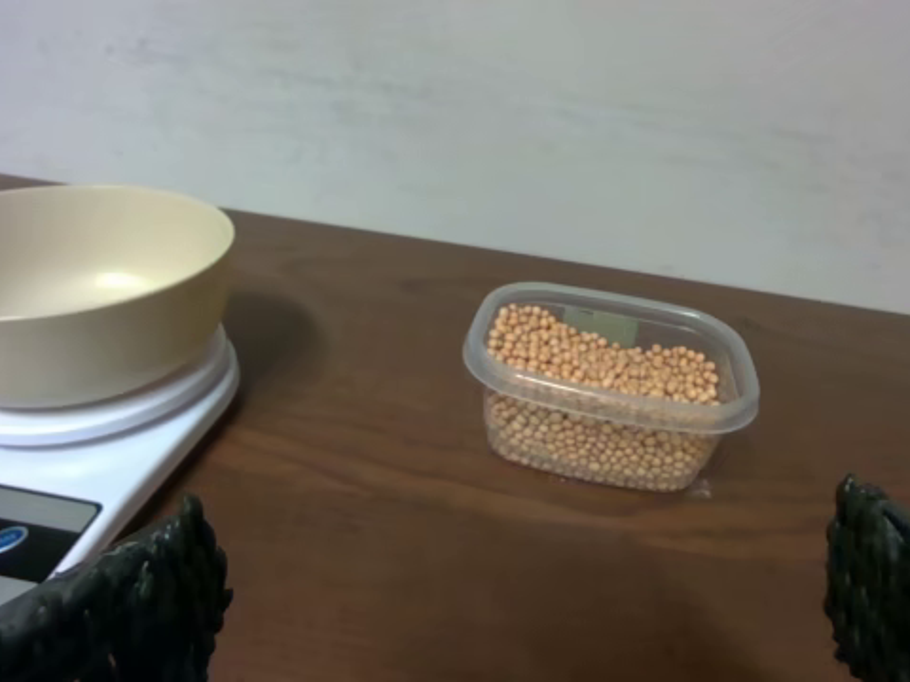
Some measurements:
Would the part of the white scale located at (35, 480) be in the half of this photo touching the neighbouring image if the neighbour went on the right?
no
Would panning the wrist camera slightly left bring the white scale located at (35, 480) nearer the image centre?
yes
